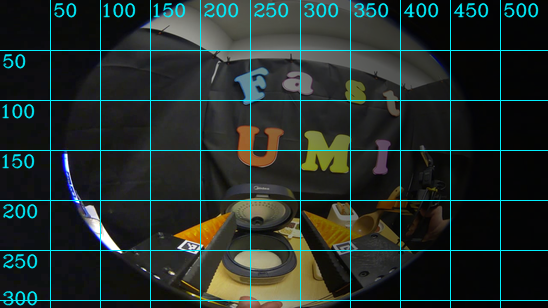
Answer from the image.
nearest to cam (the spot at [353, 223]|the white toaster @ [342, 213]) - The spot at [353, 223]
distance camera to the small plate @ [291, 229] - 0.63 metres
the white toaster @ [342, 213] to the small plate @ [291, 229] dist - 0.28 metres
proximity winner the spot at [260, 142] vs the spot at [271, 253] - The spot at [271, 253]
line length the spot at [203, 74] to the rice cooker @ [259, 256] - 1.29 metres
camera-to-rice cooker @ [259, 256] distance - 0.38 metres
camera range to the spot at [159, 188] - 0.58 metres
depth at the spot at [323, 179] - 0.89 metres
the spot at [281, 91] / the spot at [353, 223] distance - 1.03 metres
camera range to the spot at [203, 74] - 0.76 metres
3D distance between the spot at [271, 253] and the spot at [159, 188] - 0.73 metres
